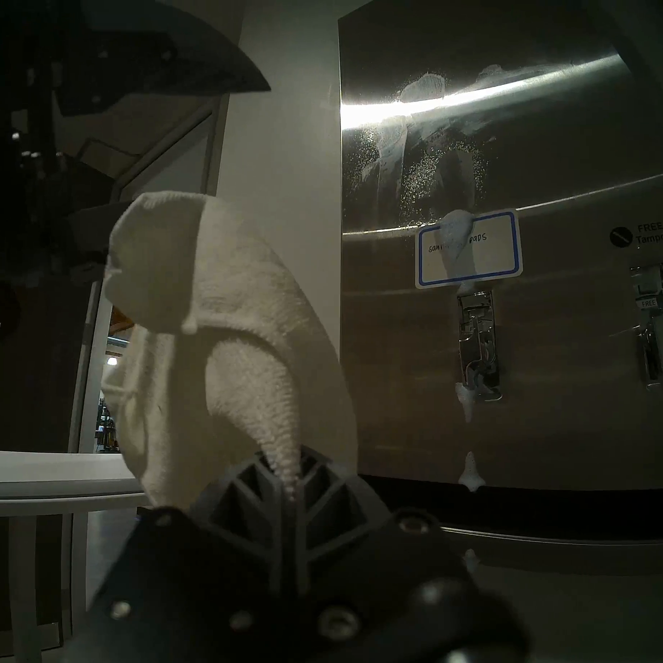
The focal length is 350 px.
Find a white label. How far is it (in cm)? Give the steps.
Pixel: (491, 254)
Endpoints: (415, 255), (520, 242)
Apparent size = √((520 − 415)² + (255 − 242)²) = 106 px
Actual size ≈ 8.4 cm
Distance from the camera = focal length × actual size ÷ apparent size = 350 × 8.4 ÷ 106 = 27.7 cm
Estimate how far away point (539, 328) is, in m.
0.232
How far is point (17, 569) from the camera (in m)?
1.080
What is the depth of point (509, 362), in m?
0.242
